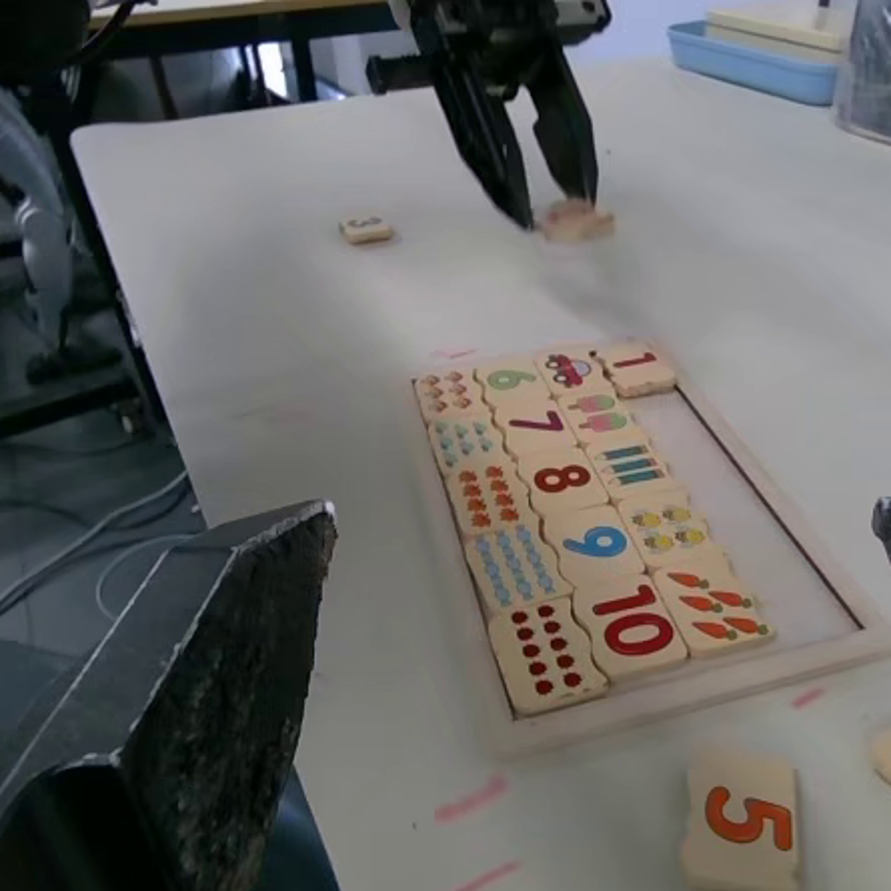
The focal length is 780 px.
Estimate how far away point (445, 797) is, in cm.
20.5
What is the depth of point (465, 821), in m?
0.199
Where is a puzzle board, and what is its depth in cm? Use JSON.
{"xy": [559, 559], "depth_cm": 26.5}
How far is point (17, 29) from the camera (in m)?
0.304
